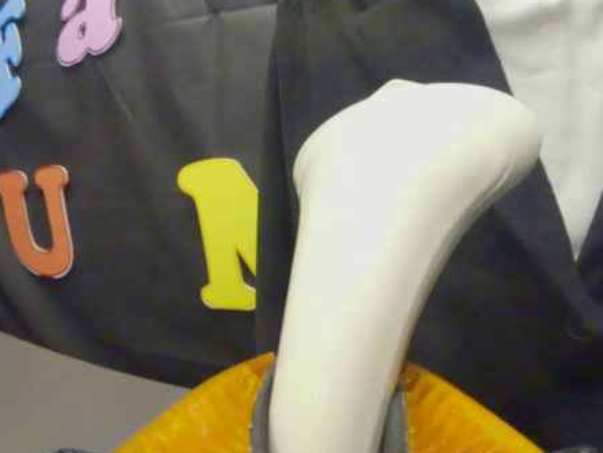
Tell me the distance from the camera to the point at [346, 362].
Roughly 11 cm.

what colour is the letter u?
the letter u is orange.

is the point at [338, 255] more distant from the lens than the point at [313, 35]
Nope.

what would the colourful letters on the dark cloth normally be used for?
they're normally used for spelling out words on a display or teaching the alphabet.

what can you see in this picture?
there's a smooth pale object held between orange gripper fingers, some colourful letters, dark fabric and a bit of white cloth.

In this image, is the point at [267, 45] over 34 cm away from the camera?
Yep.

How far away from the viewer does the point located at [389, 258] sit?
Roughly 12 cm.

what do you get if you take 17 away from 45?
45 minus 17 is 28.

